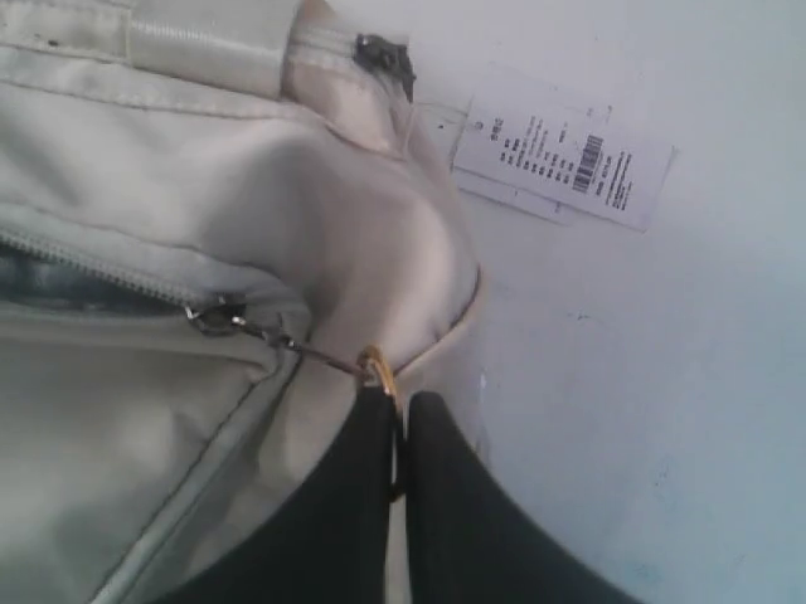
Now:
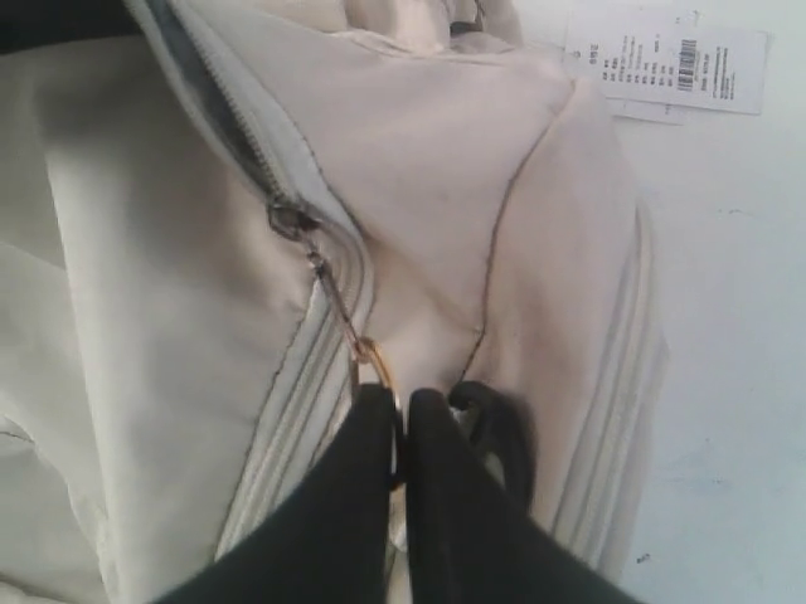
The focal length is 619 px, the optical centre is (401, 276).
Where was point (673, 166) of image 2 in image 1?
[551, 270]
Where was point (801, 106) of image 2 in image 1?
[687, 231]
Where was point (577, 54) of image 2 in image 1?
[479, 125]
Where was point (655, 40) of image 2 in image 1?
[562, 129]
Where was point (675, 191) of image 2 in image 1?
[549, 297]
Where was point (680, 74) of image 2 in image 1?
[579, 173]
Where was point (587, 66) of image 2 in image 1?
[487, 140]
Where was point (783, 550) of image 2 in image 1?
out of view
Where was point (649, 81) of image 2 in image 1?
[546, 173]
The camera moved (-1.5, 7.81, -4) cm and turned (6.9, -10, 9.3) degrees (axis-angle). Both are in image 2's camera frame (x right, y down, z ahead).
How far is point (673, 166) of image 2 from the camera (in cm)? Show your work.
In image 1: (551, 270)
Lens distortion: small
Corrected for the turn = (551, 270) rotated by (-6.9, 10, -9.3) degrees = (675, 312)
Disparity in y = 312 − 166 = 146 px
Pixels from centre = 312 − 276 = 36 px
Depth = (focal length × move down − pixels from centre × move ahead) / disparity = (619 × 7.81 − 36 × (-4)) / 146 = (4834.39 − (-144)) / 146 = 4978.39 / 146 = 34.1 cm
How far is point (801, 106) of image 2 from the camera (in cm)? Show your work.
In image 1: (687, 231)
Lens distortion: small
Corrected for the turn = (687, 231) rotated by (-6.9, 10, -9.3) degrees = (822, 245)
Disparity in y = 245 − 106 = 139 px
Pixels from centre = 245 − 276 = -31 px
Depth = (focal length × move down − pixels from centre × move ahead) / disparity = (619 × 7.81 − (-31) × (-4)) / 139 = (4834.39 − 124) / 139 = 4710.39 / 139 = 33.9 cm
